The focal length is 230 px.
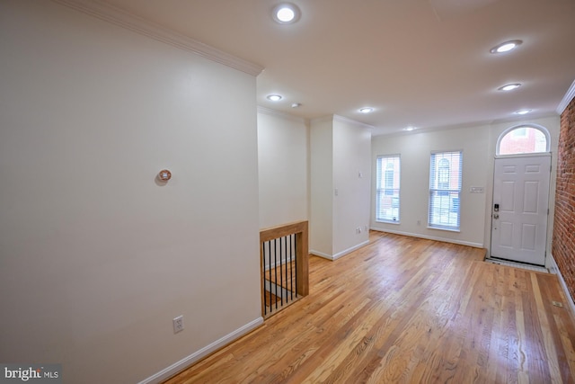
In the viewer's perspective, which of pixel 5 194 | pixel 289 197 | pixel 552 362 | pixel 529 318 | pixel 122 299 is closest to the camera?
pixel 5 194

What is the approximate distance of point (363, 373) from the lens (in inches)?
69.9

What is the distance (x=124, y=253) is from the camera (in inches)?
60.1

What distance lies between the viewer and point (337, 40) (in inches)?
69.7

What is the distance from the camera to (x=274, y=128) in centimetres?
379

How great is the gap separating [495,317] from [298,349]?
2151 millimetres

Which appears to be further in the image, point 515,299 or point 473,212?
point 473,212

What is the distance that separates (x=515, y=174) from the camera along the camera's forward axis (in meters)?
4.37

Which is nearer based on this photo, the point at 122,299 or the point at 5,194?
the point at 5,194

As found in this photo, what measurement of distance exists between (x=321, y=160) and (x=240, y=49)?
2572mm

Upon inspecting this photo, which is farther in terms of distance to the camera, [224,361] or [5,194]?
[224,361]

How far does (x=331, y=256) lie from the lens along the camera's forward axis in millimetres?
4172

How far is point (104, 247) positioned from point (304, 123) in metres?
3.57

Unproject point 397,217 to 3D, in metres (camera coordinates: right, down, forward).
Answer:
(2.88, 0.66, 6.00)

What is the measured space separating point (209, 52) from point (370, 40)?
4.20ft

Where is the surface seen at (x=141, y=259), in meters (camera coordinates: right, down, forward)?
(-1.01, 0.47, 1.59)

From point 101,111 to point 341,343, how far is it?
8.51 feet

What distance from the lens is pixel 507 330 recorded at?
7.34ft

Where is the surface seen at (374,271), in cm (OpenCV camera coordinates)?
(139, 127, 368)

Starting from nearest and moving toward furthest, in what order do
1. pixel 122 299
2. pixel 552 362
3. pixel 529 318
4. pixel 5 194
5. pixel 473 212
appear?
pixel 5 194 < pixel 122 299 < pixel 552 362 < pixel 529 318 < pixel 473 212

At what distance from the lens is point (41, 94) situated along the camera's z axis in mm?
1249

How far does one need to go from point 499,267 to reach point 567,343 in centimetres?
199

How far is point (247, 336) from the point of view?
7.23 feet
